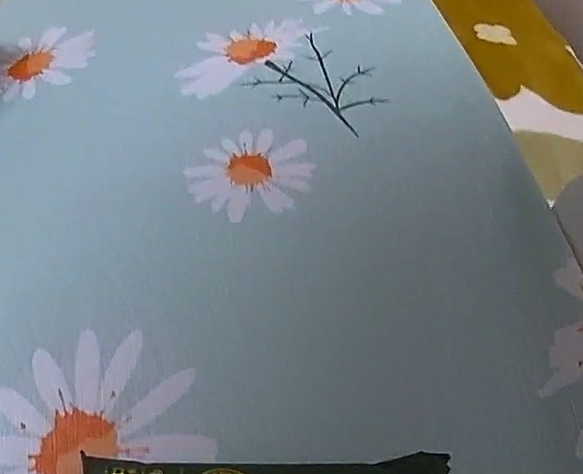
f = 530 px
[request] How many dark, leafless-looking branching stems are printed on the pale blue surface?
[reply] One
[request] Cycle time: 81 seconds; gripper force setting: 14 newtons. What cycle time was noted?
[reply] The noted cycle time was 81 seconds.
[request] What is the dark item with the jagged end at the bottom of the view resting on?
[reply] The pale blue flowered surface
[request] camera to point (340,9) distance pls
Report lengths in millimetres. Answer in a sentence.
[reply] The distance between the lens and point (340,9) is 233 mm.
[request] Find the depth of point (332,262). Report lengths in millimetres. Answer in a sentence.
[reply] The distance from the camera to point (332,262) is 144 mm.
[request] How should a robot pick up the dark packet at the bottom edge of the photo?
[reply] Gently, without crushing it
